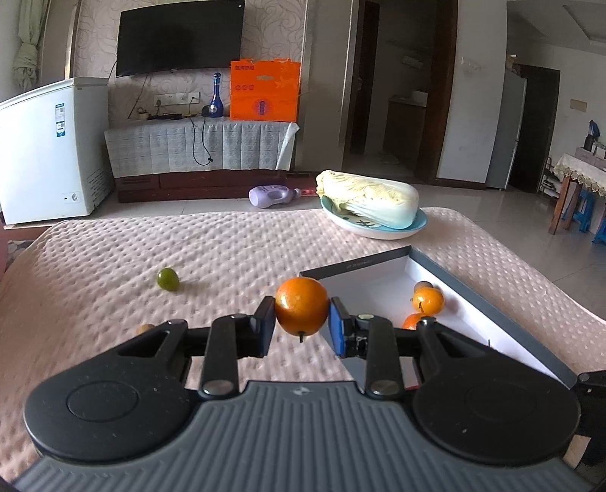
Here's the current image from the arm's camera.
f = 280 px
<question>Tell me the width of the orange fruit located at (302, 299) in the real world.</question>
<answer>That'd be about 1.1 inches.</answer>
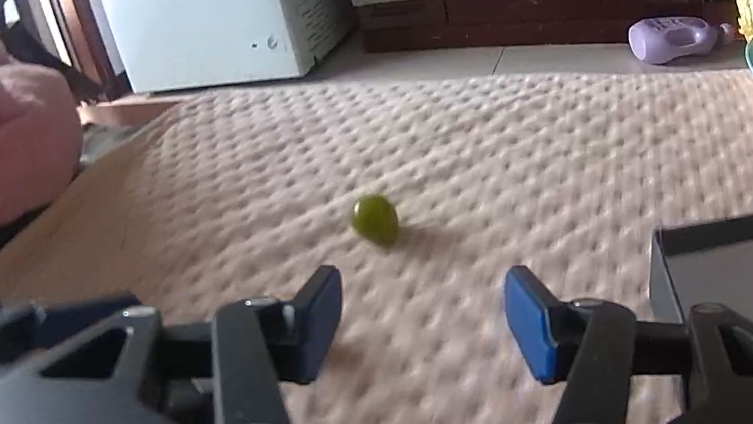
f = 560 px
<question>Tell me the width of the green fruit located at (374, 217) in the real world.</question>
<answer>That'd be about 1.1 inches.</answer>
